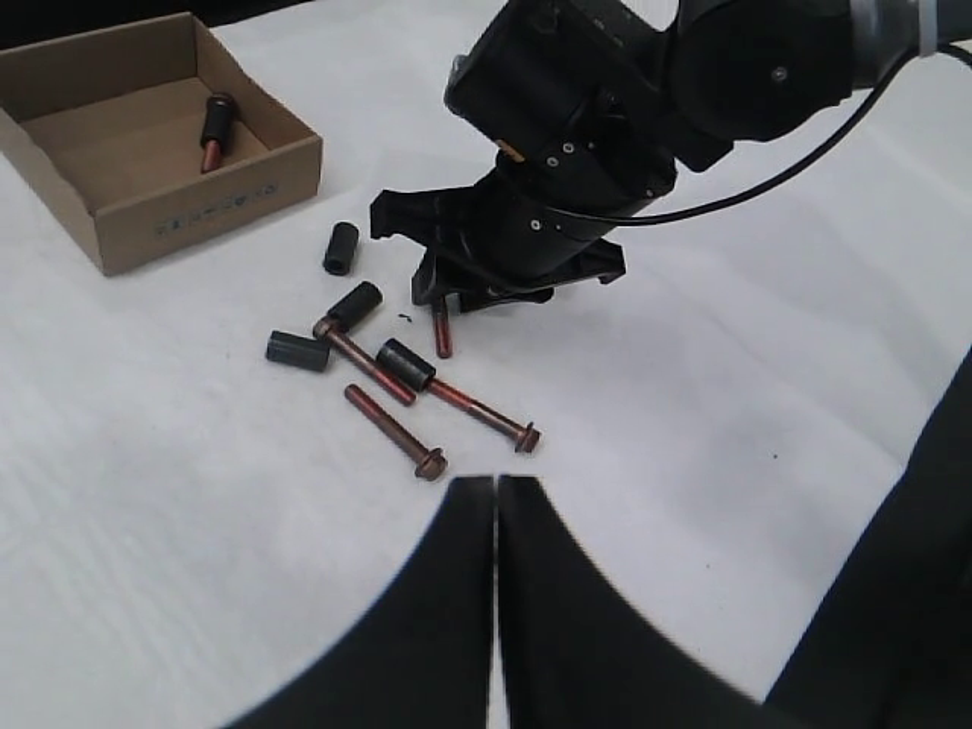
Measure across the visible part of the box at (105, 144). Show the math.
Actual size ≈ 15.3 cm
Opposite edges: (24, 177), (256, 85)
Apparent size = √((256 - 24)² + (177 - 85)²) = 250 px
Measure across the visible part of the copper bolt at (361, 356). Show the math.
Actual size ≈ 7.1 cm
Opposite edges: (318, 324), (415, 398)
Apparent size = √((415 - 318)² + (398 - 324)²) = 122 px
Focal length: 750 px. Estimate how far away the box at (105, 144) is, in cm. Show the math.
Depth = focal length × actual size / apparent size = 750 × 15.3 / 250 = 45.9 cm
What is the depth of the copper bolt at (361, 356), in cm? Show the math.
Depth = focal length × actual size / apparent size = 750 × 7.1 / 122 = 43.6 cm
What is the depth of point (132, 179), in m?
0.48
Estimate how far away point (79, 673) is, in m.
0.32
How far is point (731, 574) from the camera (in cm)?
42.7
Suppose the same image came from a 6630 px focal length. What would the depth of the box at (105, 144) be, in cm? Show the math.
Depth = focal length × actual size / apparent size = 6630 × 15.3 / 250 = 405.8 cm
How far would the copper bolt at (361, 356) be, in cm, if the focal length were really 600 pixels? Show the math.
Depth = focal length × actual size / apparent size = 600 × 7.1 / 122 = 34.9 cm
